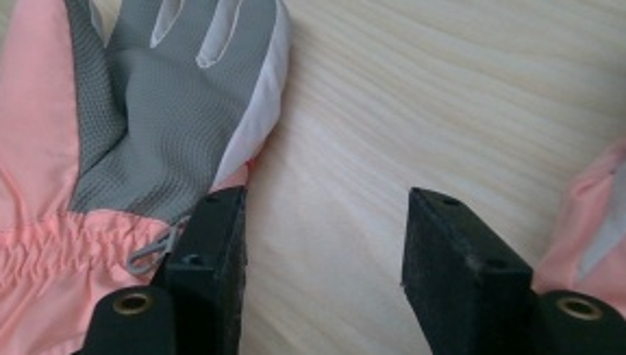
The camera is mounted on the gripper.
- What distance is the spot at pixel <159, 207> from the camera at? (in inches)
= 5.8
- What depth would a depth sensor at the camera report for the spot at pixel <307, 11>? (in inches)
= 9.1
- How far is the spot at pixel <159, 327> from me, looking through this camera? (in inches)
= 2.4
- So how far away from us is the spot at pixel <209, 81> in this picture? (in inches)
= 7.1
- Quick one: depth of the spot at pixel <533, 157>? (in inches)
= 7.1
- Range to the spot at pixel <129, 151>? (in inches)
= 6.2
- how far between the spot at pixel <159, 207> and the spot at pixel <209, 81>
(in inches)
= 2.3
